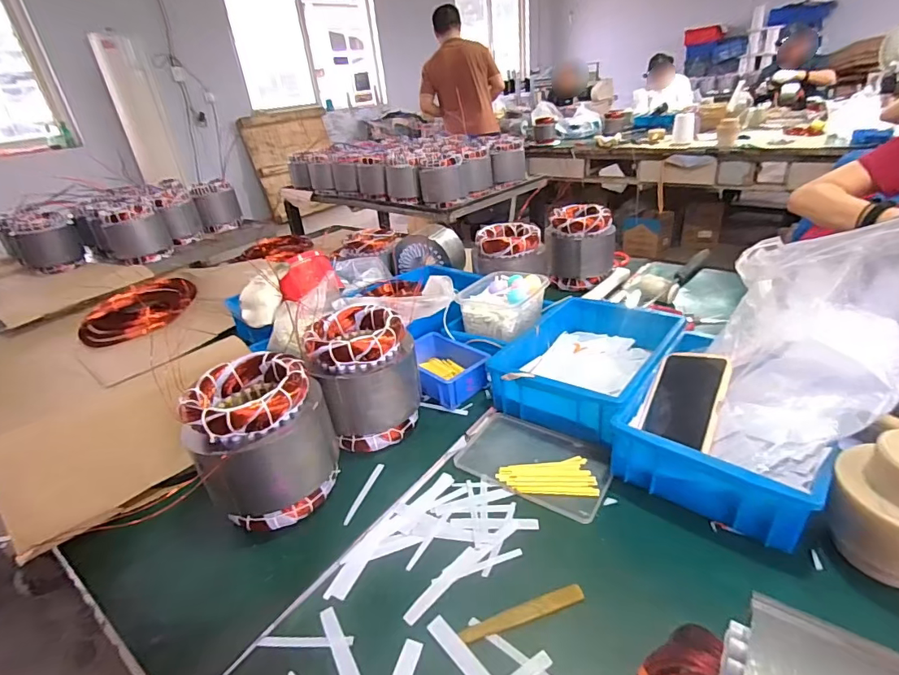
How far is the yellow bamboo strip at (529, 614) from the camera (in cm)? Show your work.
Edges: (461, 638), (582, 590)
True size ≈ 12.0 cm
Apparent size = √((582 − 461)² + (638 − 590)²) = 130 px
Focal length ≈ 470 px
Depth = focal length × true size / apparent size = 470 × 12.0 / 130 = 43.4 cm
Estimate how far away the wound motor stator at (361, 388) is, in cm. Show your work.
Edges: (361, 305), (361, 452)
True size ≈ 20.5 cm
Apparent size = 452 − 305 = 147 px
Depth = focal length × true size / apparent size = 470 × 20.5 / 147 = 65.5 cm
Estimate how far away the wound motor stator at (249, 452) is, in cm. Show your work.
Edges: (259, 351), (258, 531)
True size ≈ 21.3 cm
Apparent size = √((259 − 258)² + (531 − 351)²) = 180 px
Depth = focal length × true size / apparent size = 470 × 21.3 / 180 = 55.6 cm
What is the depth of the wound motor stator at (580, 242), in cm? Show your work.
Edges: (580, 203), (580, 291)
True size ≈ 19.8 cm
Apparent size = 291 − 203 = 88 px
Depth = focal length × true size / apparent size = 470 × 19.8 / 88 = 105.8 cm
